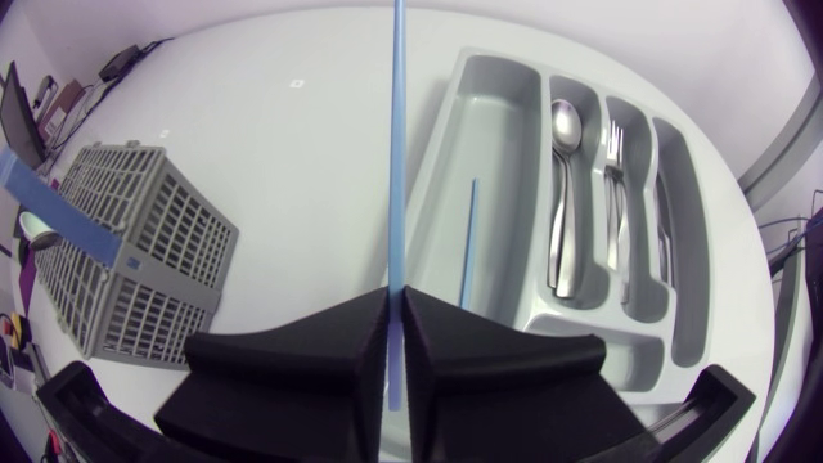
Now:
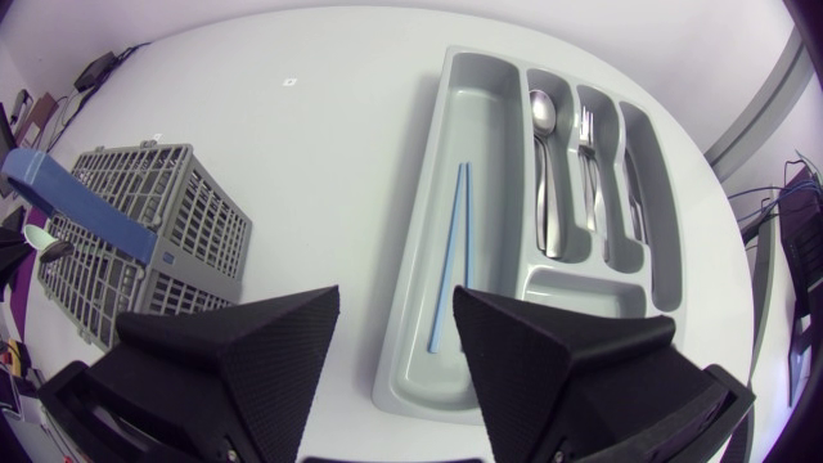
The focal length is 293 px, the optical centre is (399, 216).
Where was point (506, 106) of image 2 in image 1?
[525, 116]
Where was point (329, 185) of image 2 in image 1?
[320, 196]
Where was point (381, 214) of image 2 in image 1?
[371, 232]
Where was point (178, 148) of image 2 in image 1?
[152, 151]
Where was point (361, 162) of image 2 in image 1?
[358, 173]
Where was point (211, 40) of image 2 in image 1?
[229, 37]
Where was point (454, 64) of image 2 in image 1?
[468, 68]
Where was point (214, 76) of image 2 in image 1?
[225, 74]
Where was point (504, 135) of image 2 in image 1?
[521, 150]
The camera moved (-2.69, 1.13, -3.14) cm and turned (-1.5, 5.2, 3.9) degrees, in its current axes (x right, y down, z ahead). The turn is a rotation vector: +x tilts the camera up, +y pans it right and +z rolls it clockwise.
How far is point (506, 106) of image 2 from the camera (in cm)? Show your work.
In image 1: (525, 116)
Lens distortion: too large to triangulate
Estimated depth ≈ 31.3 cm
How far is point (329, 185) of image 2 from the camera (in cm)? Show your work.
In image 1: (320, 196)
Lens distortion: small
Without the rotation = (320, 196) rotated by (1.5, -5.2, -3.9) degrees = (289, 194)
Shift in x = 289 - 329 = -40 px
Pixels from centre = 289 - 399 = -110 px
Depth = (focal length · move right - pixels from centre · move ahead) / shift = (293 · (-2.69) - (-110) · (-3.14)) / (-40) = (-788.17 - 345.4) / (-40) = -1133.57 / (-40) = 28.3 cm
